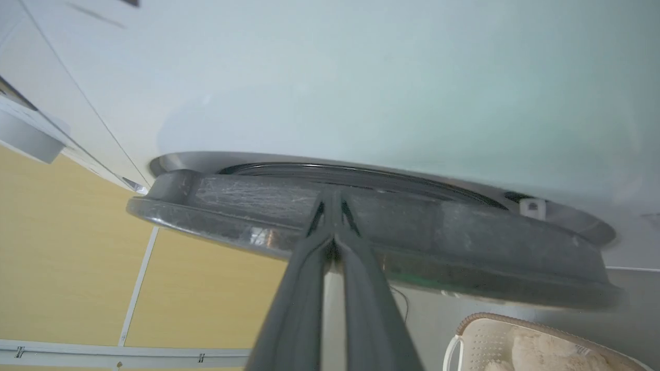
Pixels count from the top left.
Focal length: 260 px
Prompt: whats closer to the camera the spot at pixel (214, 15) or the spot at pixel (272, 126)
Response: The spot at pixel (214, 15).

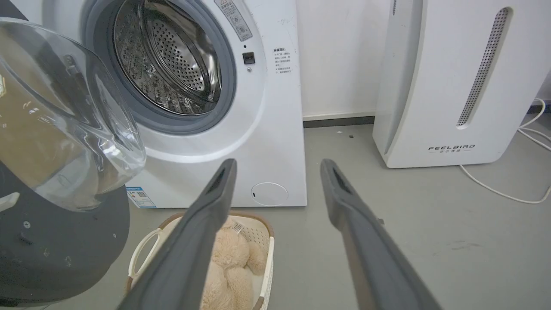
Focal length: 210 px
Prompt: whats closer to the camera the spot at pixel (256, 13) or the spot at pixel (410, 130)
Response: The spot at pixel (256, 13).

